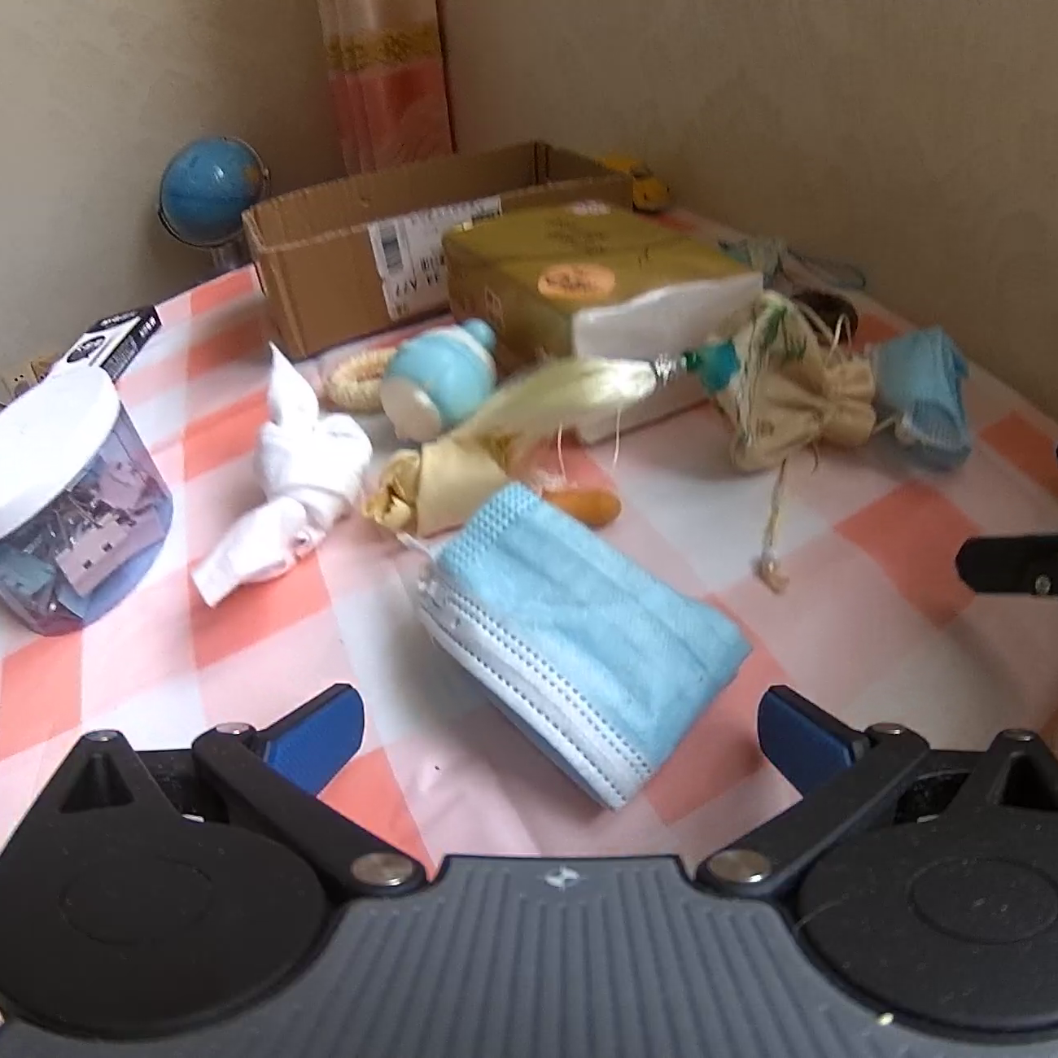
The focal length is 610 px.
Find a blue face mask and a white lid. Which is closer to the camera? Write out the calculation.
Blue face mask: pixel (588, 652), depth ≈ 14.5 cm
White lid: pixel (54, 427), depth ≈ 17.0 cm
Compare the depths: 14.5 < 17.0
Closer: blue face mask
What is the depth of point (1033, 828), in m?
0.053
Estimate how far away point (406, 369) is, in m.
0.218
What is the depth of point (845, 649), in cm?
17.1
